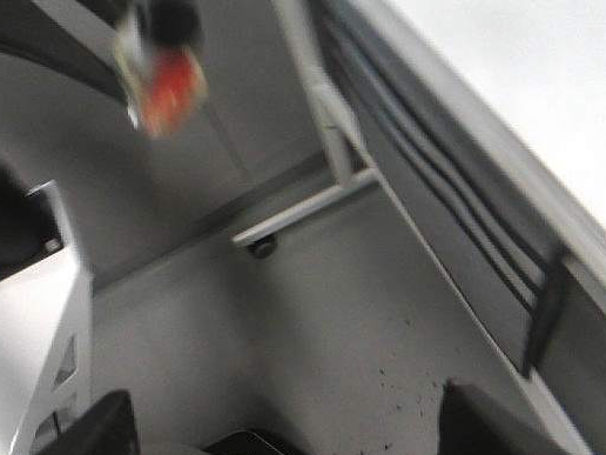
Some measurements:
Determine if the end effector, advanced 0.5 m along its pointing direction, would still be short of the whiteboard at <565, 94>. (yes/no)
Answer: No
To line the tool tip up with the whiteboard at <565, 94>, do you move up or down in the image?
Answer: Up
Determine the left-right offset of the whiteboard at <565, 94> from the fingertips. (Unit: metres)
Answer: Right: 0.146 m
